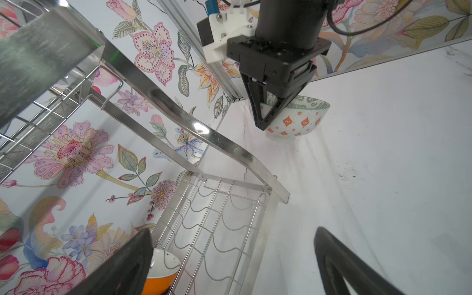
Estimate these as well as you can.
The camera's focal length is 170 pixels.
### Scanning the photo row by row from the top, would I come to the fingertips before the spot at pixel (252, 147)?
No.

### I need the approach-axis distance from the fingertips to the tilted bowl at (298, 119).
0.122 metres.

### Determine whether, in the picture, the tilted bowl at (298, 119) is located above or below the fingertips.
In the picture, the tilted bowl at (298, 119) is above the fingertips.

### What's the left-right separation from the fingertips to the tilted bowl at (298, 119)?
My estimate is 0.076 metres right.

